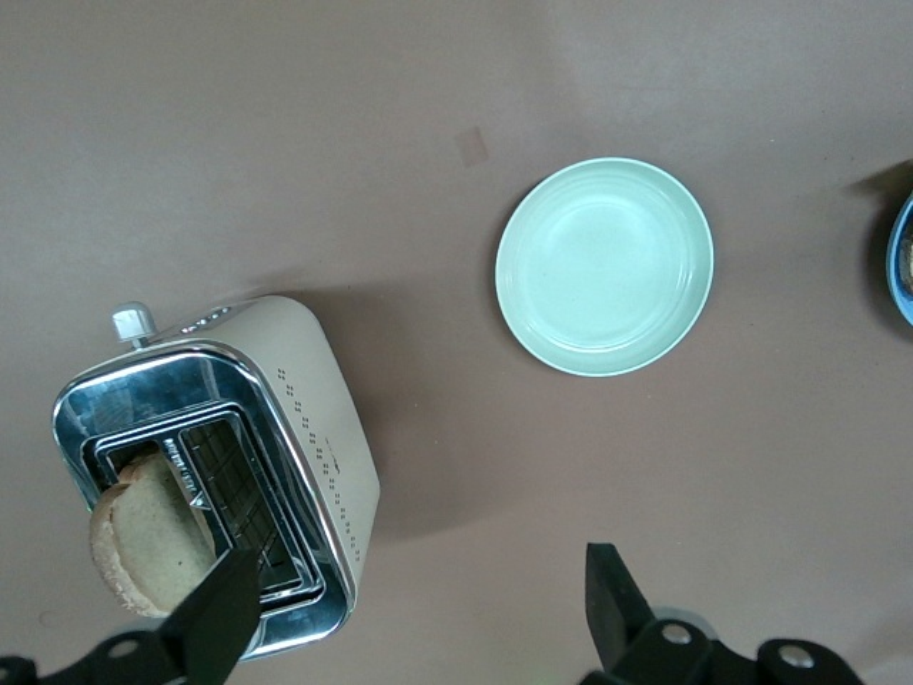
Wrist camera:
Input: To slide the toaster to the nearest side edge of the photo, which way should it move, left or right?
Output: Left.
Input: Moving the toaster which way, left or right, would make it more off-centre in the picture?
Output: Left.
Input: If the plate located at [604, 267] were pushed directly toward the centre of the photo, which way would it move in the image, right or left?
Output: Left.
